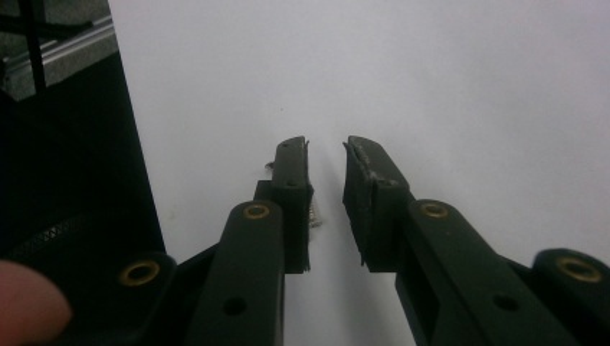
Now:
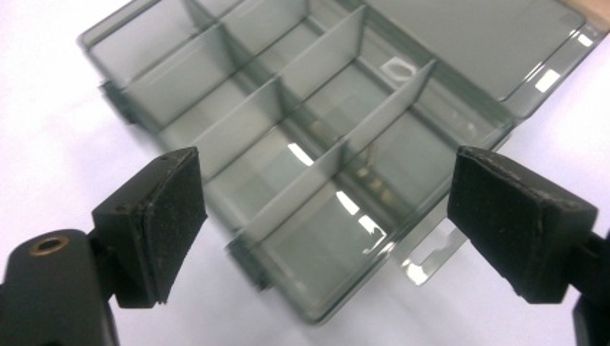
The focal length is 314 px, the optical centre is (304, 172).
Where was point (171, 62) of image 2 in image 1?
out of view
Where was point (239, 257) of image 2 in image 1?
out of view
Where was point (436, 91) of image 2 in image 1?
out of view
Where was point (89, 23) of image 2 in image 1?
out of view
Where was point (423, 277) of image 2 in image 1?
out of view
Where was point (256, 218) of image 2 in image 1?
out of view
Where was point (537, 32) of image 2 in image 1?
out of view
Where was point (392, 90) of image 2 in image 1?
out of view
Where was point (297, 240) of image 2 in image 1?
out of view
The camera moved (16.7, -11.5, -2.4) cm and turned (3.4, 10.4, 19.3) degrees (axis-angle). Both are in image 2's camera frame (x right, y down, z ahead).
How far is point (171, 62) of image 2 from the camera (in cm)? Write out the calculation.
In image 1: out of view, so can't triangulate
Depth: about 16.6 cm
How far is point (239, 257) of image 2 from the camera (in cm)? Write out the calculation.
In image 1: out of view, so can't triangulate
Depth: about 14.0 cm
